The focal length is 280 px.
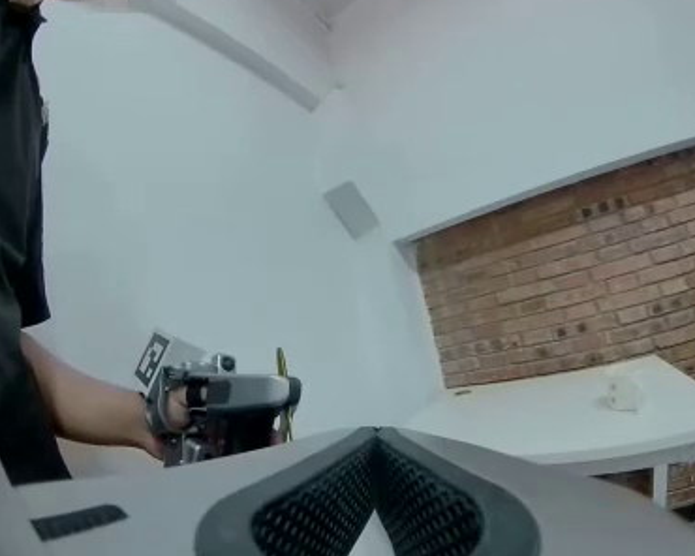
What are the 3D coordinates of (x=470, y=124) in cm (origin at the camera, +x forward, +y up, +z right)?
(99.1, 61.8, 47.3)

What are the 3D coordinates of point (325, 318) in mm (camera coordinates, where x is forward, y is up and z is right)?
(952, -136, -74)

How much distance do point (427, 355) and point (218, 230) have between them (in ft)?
2.90

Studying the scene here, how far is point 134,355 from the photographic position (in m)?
0.50

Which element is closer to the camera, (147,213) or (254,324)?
(147,213)

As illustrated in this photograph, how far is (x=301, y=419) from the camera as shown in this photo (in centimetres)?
74.9

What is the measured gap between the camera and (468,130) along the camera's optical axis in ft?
3.27

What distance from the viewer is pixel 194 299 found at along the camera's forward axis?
641 mm

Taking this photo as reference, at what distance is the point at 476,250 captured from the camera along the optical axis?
1.10m

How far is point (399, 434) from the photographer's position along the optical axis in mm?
95

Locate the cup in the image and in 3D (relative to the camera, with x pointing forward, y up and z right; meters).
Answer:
(617, 391), at (0.427, -0.246, 0.582)

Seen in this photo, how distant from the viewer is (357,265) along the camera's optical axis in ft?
3.89

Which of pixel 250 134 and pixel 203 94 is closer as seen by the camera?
pixel 203 94

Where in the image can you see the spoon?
(282, 370)

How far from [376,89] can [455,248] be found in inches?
35.27

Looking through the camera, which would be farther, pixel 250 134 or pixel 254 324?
pixel 250 134

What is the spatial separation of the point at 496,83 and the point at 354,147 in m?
0.67

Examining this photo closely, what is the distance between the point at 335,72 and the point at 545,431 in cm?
191.0

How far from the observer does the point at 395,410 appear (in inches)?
38.82
